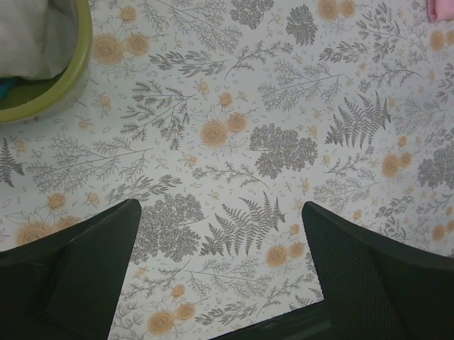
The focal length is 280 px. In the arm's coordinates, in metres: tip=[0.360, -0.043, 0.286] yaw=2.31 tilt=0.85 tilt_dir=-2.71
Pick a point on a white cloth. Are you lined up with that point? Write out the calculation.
White cloth: pixel (38, 28)
Where the gripper would land if lowered vertically: (159, 170)
Offset right in the image ~ -0.124 m
Offset up in the image ~ 0.145 m
Image right, in the arm's axes = (cos(yaw), sin(yaw)) = (cos(2.31), sin(2.31)) = (-0.674, 0.739)
Image up, in the arm's axes = (-sin(yaw), cos(yaw)) = (-0.739, -0.674)
Move = offset right * image right + offset up * image up = -0.124 * (-0.674, 0.739) + 0.145 * (-0.739, -0.674) = (-0.024, -0.189) m
Target = tip + move = (0.360, -0.043) + (-0.024, -0.189) = (0.336, -0.232) m
Distance to move = sqrt((-0.024)**2 + (-0.189)**2) = 0.191 m
Lined up (within 0.02 m)? 0.191 >= 0.02, so no
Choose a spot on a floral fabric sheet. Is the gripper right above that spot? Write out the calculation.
Floral fabric sheet: pixel (224, 113)
Where the gripper would land if lowered vertically: (159, 170)
Offset right in the image ~ 0.097 m
Offset up in the image ~ 0.085 m
Image right, in the arm's axes = (cos(yaw), sin(yaw)) = (cos(2.31), sin(2.31)) = (-0.674, 0.739)
Image up, in the arm's axes = (-sin(yaw), cos(yaw)) = (-0.739, -0.674)
Move = offset right * image right + offset up * image up = 0.097 * (-0.674, 0.739) + 0.085 * (-0.739, -0.674) = (-0.128, 0.014) m
Target = tip + move = (0.360, -0.043) + (-0.128, 0.014) = (0.232, -0.029) m
Distance to move = sqrt((-0.128)**2 + 0.014**2) = 0.129 m
Lined up (within 0.02 m)? 0.129 >= 0.02, so no
